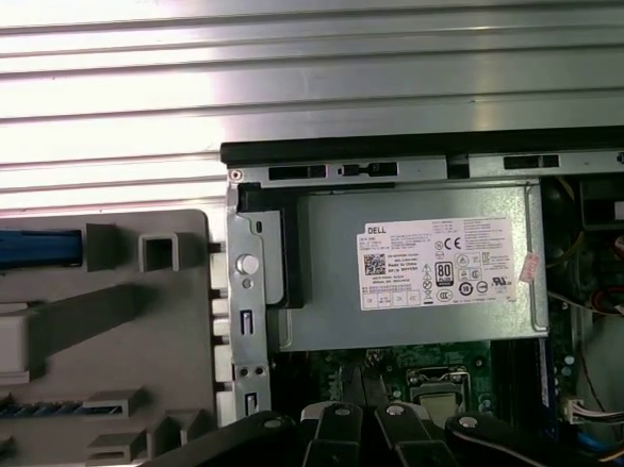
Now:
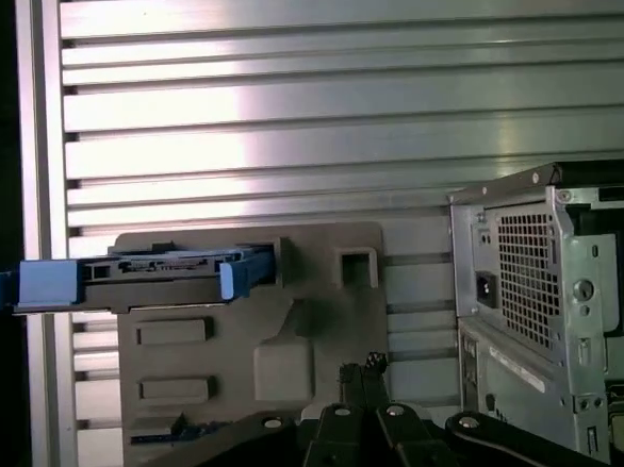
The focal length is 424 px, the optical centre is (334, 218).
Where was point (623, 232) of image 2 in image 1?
[288, 209]
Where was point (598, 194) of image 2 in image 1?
[269, 173]
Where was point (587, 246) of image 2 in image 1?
[250, 222]
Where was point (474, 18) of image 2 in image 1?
[301, 12]
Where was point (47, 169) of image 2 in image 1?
out of view
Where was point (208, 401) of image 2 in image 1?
[32, 381]
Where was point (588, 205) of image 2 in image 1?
[258, 184]
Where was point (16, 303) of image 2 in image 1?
out of view
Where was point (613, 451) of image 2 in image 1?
hidden
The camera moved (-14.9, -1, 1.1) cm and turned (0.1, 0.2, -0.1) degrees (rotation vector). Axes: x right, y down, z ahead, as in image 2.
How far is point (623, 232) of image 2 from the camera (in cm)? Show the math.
In image 1: (288, 209)
Lens distortion: small
Without the rotation = (288, 209) rotated by (-0.1, -0.2, 0.1) degrees = (287, 210)
Disparity in x = 287 - 623 = -336 px
Pixels from centre = 287 - 334 = -47 px
Depth = (focal length × move right - pixels from centre × move ahead) / disparity = (424 × (-14.9) - (-47) × 1.1) / (-336) = (-6317.6 - (-51.7)) / (-336) = -6265.9 / (-336) = 18.6 cm
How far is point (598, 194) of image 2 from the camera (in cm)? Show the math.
In image 1: (269, 173)
Lens distortion: small
Without the rotation = (269, 173) rotated by (-0.1, -0.2, 0.1) degrees = (268, 174)
Disparity in x = 268 - 598 = -330 px
Pixels from centre = 268 - 334 = -66 px
Depth = (focal length × move right - pixels from centre × move ahead) / disparity = (424 × (-14.9) - (-66) × 1.1) / (-330) = (-6317.6 - (-72.6)) / (-330) = -6245 / (-330) = 18.9 cm
